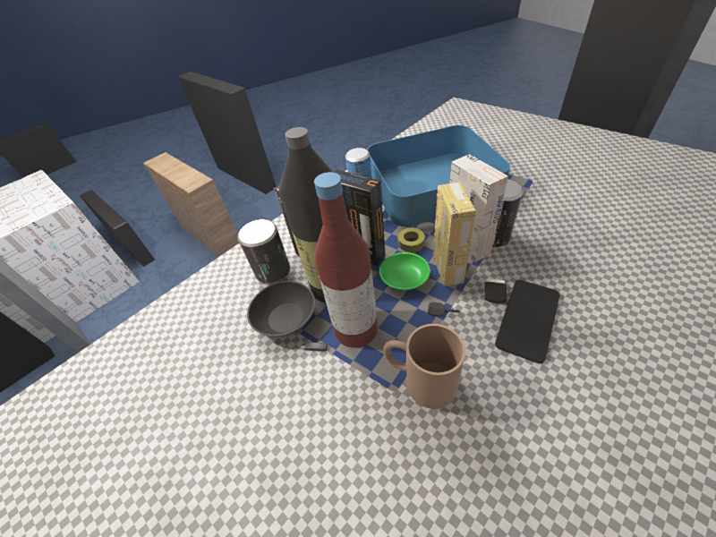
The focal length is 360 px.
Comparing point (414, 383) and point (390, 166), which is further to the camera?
point (390, 166)

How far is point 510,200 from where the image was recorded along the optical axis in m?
0.631

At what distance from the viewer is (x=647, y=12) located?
941mm

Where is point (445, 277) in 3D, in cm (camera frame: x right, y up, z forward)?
(15.9, -1.7, 64.8)

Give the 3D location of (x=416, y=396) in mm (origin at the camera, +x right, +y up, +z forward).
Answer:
(84, -183, 508)

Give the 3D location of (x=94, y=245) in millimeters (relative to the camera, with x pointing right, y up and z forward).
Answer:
(-1144, 99, 1546)

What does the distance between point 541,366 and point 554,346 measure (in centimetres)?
4.4

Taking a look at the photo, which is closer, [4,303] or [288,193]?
[288,193]

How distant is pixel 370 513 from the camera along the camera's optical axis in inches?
17.15

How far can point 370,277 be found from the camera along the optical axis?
50.3 cm

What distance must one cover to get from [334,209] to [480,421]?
35.2cm

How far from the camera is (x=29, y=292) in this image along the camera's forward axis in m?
1.319

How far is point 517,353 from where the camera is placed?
1.804ft

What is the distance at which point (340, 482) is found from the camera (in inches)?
18.17

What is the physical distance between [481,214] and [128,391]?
0.659m

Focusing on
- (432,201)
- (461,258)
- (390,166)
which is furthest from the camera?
(390,166)

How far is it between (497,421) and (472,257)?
31.2 centimetres

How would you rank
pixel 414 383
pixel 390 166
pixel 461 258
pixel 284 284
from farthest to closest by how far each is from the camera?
pixel 390 166 → pixel 284 284 → pixel 461 258 → pixel 414 383

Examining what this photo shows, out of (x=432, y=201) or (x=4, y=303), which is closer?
(x=432, y=201)

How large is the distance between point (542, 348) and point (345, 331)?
0.307 metres

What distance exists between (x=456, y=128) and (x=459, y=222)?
47.8cm

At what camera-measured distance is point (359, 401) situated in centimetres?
53.2

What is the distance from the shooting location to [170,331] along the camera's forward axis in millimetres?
659
